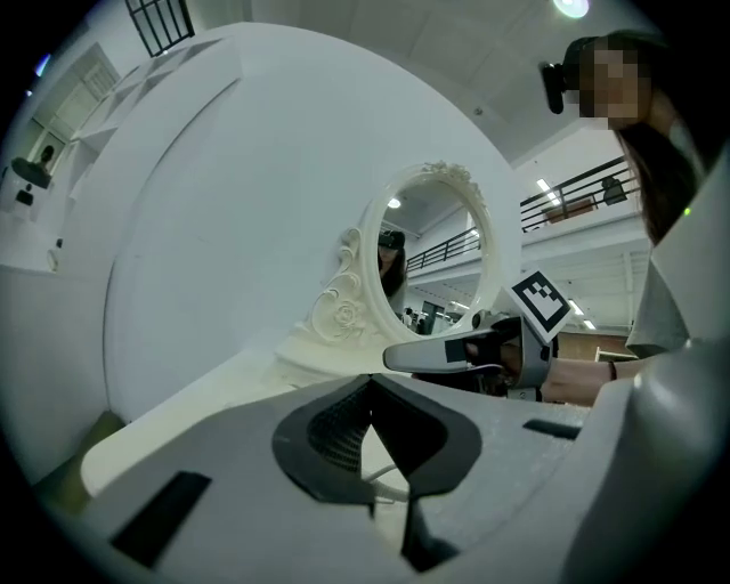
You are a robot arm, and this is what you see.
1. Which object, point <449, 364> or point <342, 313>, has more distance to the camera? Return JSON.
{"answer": "point <342, 313>"}
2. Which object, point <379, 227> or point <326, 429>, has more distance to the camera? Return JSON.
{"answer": "point <379, 227>"}
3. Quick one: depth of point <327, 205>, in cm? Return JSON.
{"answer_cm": 47.0}
